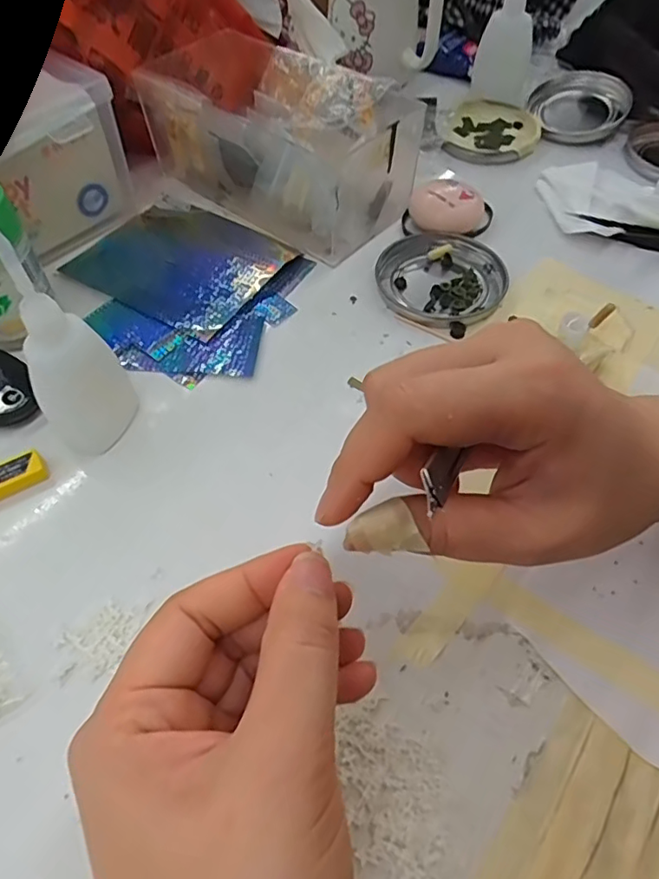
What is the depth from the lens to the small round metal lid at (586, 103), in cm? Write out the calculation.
Edges: (526, 107), (632, 107)
Real size across the line of sight ≈ 8.5 cm
Size in pixels = 632 − 526 = 106 px
Focal length ≈ 560 px
Distance from the camera = focal length × real size / size in pixels = 560 × 8.5 / 106 = 44.9 cm
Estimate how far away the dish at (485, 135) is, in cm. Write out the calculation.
Edges: (445, 133), (541, 133)
Real size across the line of sight ≈ 7.6 cm
Size in pixels = 541 − 445 = 96 px
Distance from the camera = focal length × real size / size in pixels = 560 × 7.6 / 96 = 44.3 cm
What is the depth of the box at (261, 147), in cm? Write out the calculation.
Edges: (132, 80), (416, 169)
Real size across the line of sight ≈ 20.2 cm
Size in pixels = √((416 − 132)² + (169 − 80)²) = 298 px
Distance from the camera = focal length × real size / size in pixels = 560 × 20.2 / 298 = 38.0 cm
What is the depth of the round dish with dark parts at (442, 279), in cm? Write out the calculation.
Edges: (374, 279), (509, 279)
Real size across the line of sight ≈ 8.3 cm
Size in pixels = 509 − 374 = 135 px
Distance from the camera = focal length × real size / size in pixels = 560 × 8.3 / 135 = 34.4 cm
